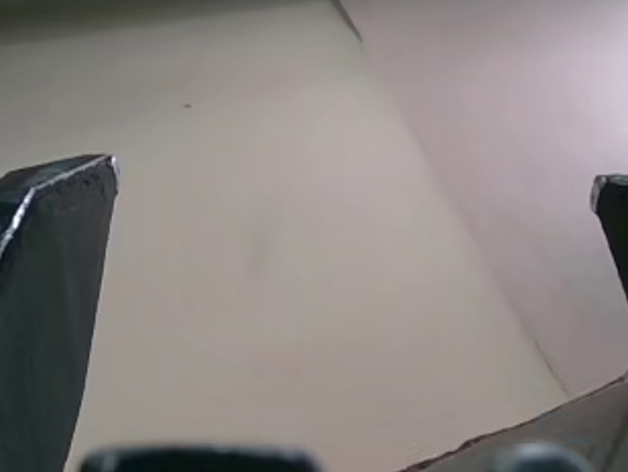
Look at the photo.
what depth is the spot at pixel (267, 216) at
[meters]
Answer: roughly 0.301 m
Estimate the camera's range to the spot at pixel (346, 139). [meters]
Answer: roughly 0.338 m
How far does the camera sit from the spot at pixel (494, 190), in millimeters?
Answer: roughly 319 mm
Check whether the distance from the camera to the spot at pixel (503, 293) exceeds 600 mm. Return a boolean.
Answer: false
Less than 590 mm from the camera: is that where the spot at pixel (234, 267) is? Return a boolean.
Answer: true
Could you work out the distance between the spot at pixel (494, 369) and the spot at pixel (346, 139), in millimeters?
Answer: roughly 123 mm
